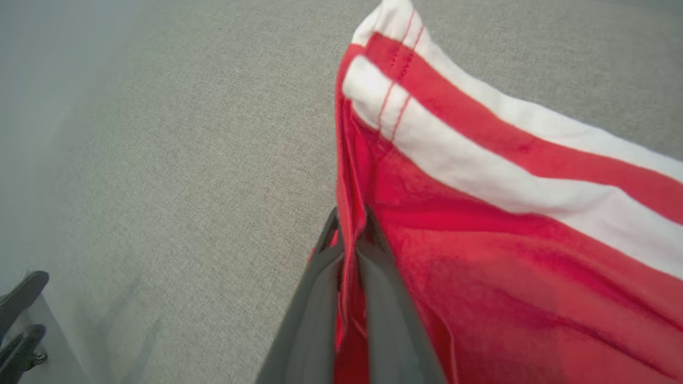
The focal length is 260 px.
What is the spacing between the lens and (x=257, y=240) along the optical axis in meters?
0.188

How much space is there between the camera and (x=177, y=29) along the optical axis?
318 mm

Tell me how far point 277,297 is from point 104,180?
25.4cm

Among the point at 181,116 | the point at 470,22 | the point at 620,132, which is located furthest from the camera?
the point at 181,116

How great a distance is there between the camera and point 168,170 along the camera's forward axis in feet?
0.793

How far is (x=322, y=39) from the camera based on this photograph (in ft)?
0.761

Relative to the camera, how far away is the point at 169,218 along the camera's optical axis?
0.739 feet

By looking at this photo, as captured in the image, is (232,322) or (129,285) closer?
(232,322)

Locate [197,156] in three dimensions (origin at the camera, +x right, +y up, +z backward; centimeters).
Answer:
(-12.7, 3.1, -23.4)

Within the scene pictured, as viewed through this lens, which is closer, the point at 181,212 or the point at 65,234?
the point at 181,212

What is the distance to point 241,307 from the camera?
0.179 metres

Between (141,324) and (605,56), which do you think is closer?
(605,56)

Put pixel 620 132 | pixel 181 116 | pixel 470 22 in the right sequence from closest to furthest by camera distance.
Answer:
pixel 620 132, pixel 470 22, pixel 181 116

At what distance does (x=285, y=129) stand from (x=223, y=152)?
0.196 ft

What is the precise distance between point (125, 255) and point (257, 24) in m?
0.260

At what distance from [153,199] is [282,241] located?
5.76 inches

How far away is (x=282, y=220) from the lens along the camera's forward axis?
0.611ft

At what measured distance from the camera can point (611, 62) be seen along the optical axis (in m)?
0.159

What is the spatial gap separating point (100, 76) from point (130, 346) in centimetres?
37.4

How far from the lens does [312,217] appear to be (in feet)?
0.586

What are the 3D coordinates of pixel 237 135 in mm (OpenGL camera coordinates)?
(-87, 47, -224)

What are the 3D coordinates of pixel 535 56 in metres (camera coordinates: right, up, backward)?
(0.133, 0.091, -0.173)

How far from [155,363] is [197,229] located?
10.8 cm
